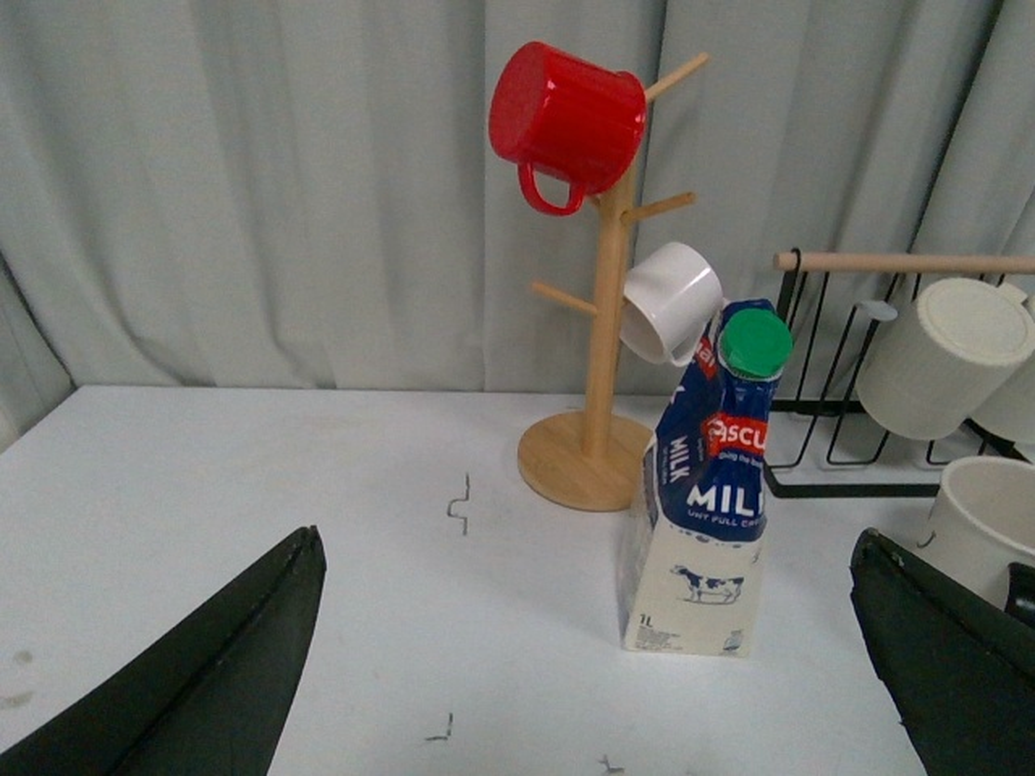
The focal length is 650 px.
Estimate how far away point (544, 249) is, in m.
0.525
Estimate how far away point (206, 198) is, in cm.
50.0
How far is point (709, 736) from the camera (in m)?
0.340
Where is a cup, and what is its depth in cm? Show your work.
Position in the image: (673, 290)
Edge pixels: (638, 354), (696, 251)
Size in the image = sqrt((696 - 638)^2 + (354 - 251)^2) = 118 px
True size ≈ 8.9 cm
Depth = focal length * true size / size in the image = 650 * 8.9 / 118 = 49.0 cm
